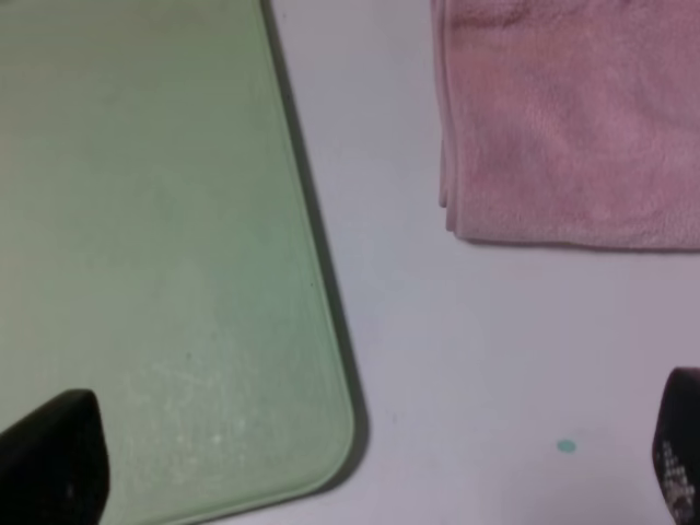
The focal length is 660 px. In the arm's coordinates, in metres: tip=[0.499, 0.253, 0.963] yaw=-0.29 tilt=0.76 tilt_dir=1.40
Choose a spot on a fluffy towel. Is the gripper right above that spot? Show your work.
Fluffy towel: at (570, 97)
Spot straight below the gripper: (412, 478)
Offset right in the picture: about 0.093 m
Offset up in the picture: about 0.193 m
Picture right, in the arm's axes = (cos(yaw), sin(yaw)) = (cos(-0.29), sin(-0.29)) = (0.958, -0.286)
Picture up, in the arm's axes = (-sin(yaw), cos(yaw)) = (0.286, 0.958)
Move = offset right * picture right + offset up * picture up = 0.093 * (0.958, -0.286) + 0.193 * (0.286, 0.958) = (0.144, 0.158) m
Target = tip + move = (0.499, 0.253) + (0.144, 0.158) = (0.643, 0.411) m
Distance to move = sqrt(0.144^2 + 0.158^2) = 0.214 m
Lined up (within 0.02 m)? 0.214 >= 0.02, so no
